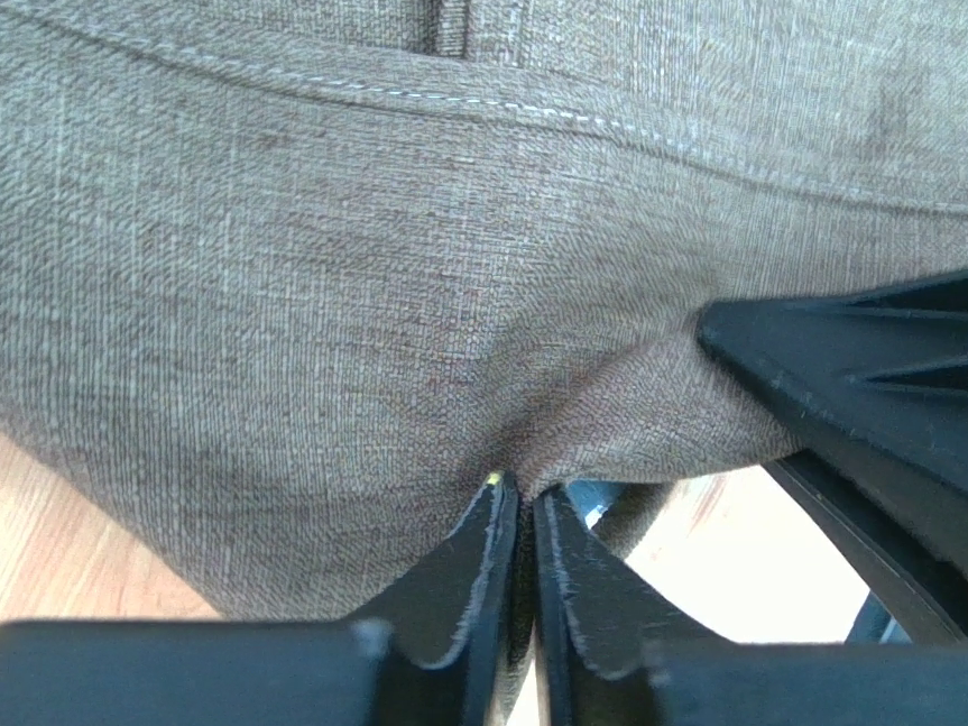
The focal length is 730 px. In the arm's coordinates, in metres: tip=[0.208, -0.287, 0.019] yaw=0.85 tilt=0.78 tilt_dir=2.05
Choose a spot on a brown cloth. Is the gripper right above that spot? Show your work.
Brown cloth: at (301, 241)
Going straight down, the gripper lands at: (518, 489)
Error right in the image ~ -0.042 m
Error up in the image ~ 0.049 m
Image right, in the arm's axes = (cos(yaw), sin(yaw)) = (cos(0.85), sin(0.85)) = (0.660, 0.751)
Image up, in the arm's axes = (-sin(yaw), cos(yaw)) = (-0.751, 0.660)
Move = error right * image right + error up * image up = -0.042 * (0.660, 0.751) + 0.049 * (-0.751, 0.660) = (-0.065, 0.001) m
New position = tip + move = (0.208, -0.287) + (-0.065, 0.001) = (0.143, -0.286) m
Length of the move = sqrt((-0.065)**2 + 0.001**2) = 0.065 m
Lined up (within 0.02 m)? 0.065 >= 0.02, so no
